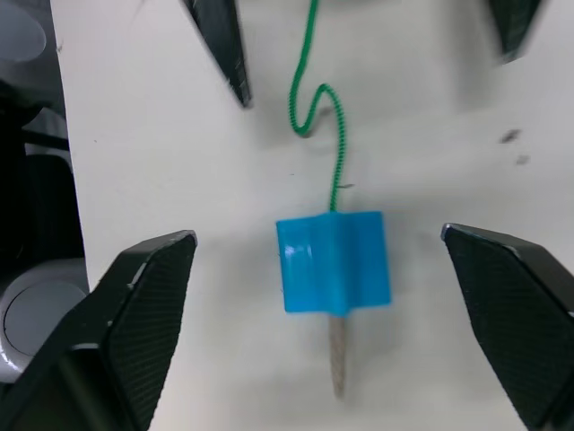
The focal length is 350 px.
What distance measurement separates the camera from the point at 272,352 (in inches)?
4.78

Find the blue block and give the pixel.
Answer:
(334, 263)

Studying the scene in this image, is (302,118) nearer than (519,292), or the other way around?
(519,292)

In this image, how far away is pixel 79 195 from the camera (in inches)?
5.58

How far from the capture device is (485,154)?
127 mm

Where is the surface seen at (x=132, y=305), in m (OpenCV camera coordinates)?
(-0.028, 0.017, 0.063)

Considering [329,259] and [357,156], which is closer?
[329,259]

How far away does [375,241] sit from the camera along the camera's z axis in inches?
4.34

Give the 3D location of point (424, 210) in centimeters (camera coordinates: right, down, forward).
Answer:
(4.9, -0.1, 12.4)

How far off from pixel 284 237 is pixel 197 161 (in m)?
0.051

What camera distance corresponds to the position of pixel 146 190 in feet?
0.455

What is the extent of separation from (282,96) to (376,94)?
3.6 cm

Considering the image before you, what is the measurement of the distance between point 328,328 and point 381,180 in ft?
0.185

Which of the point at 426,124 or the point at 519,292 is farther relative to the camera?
the point at 426,124

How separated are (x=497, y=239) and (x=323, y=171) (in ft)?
0.214

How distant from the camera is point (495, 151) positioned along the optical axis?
127mm

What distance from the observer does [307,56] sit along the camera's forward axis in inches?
5.44

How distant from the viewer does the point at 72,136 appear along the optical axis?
0.146m
